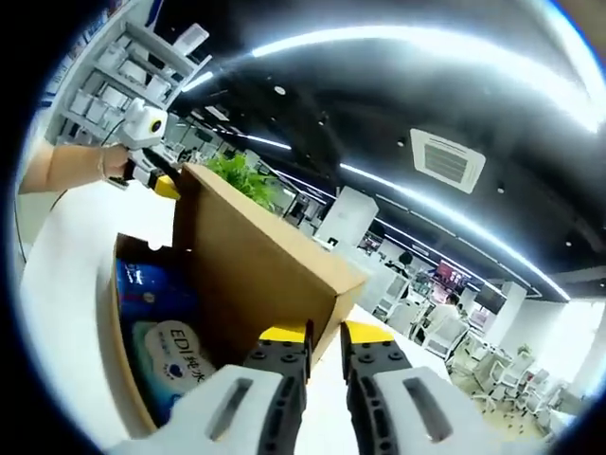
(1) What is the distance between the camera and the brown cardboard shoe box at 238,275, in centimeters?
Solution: Maybe 18.9 cm.
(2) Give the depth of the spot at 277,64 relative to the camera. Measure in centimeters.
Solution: It's 208.0 cm away.
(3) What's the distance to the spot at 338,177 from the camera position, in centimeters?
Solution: I'd estimate 486.1 cm.
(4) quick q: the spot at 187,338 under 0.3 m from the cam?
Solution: yes
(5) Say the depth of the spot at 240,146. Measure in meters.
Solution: The spot at 240,146 sits about 5.204 m away.
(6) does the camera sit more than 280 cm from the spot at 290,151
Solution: yes
